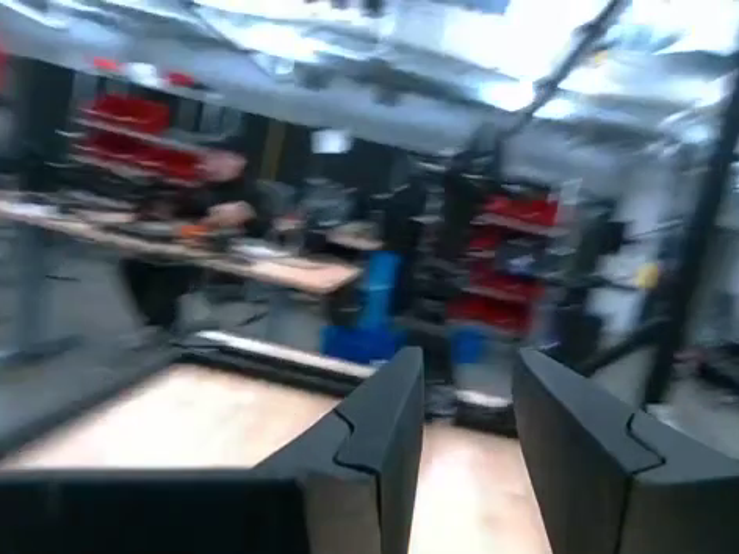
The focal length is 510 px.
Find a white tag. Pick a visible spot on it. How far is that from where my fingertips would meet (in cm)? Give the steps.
Where the fingertips would meet: at (470, 375), depth ≈ 11.0 cm
White tag: at (331, 140), depth ≈ 421.1 cm
Ahead = object depth − fingertip depth = 421.1 − 11.0 = 410.1 cm
Right of the fingertips ≈ -78.1 cm
Down from the fingertips ≈ -124.0 cm
Total distance = √(ahead² + right² + down²) = √(410.1² + (-78.1)² + (-124.0)²) = 435.5 cm
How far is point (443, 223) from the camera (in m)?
0.724
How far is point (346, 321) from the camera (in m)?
2.399
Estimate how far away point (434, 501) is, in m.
0.552
